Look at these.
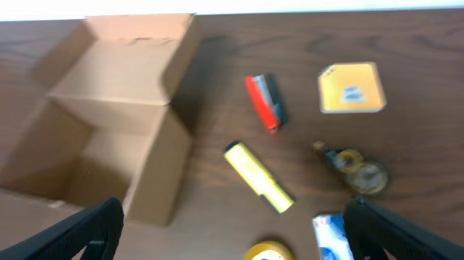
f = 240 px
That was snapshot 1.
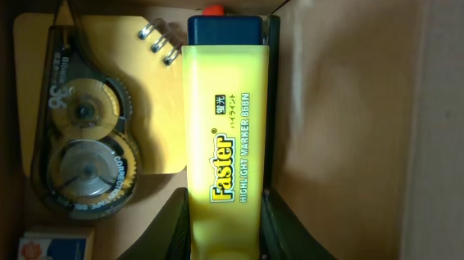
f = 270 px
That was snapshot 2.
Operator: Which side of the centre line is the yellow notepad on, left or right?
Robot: left
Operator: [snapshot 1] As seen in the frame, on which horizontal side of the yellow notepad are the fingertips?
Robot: left
